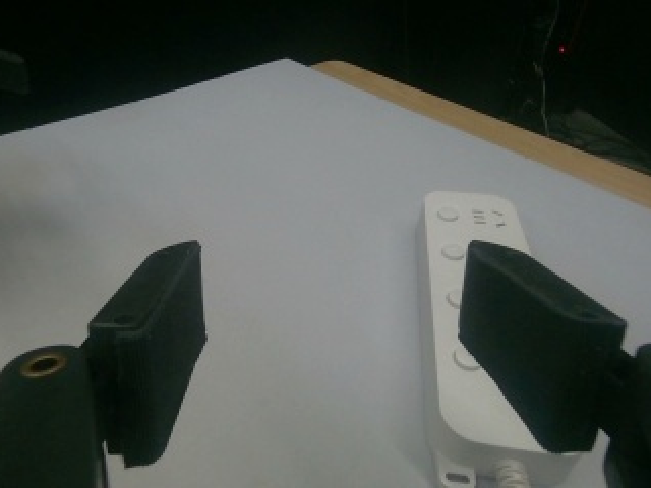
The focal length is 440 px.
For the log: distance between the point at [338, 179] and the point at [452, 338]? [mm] 219 millimeters
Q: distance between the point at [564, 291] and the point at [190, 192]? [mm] 363 millimeters
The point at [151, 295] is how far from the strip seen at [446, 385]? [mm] 184 millimeters
